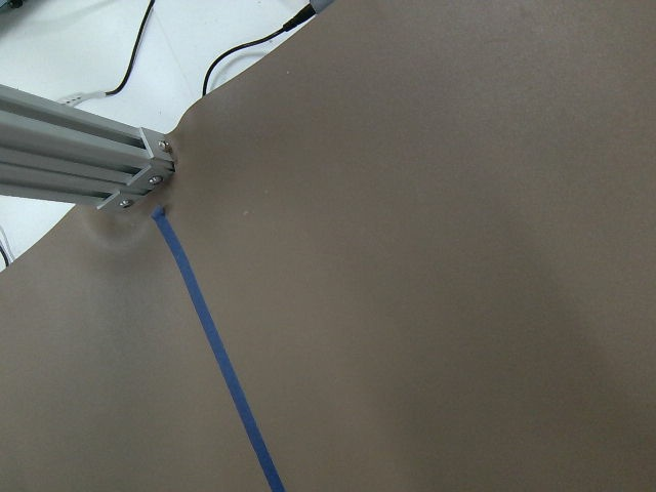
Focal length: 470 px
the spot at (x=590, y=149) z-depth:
247 mm
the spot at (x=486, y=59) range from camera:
269 mm
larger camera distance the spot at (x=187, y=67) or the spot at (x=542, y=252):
the spot at (x=187, y=67)
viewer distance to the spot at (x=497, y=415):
262 mm
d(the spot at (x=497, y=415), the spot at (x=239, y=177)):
223 mm
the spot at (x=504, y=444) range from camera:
260 mm
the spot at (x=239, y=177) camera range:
334 mm
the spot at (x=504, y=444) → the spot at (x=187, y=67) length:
443 mm
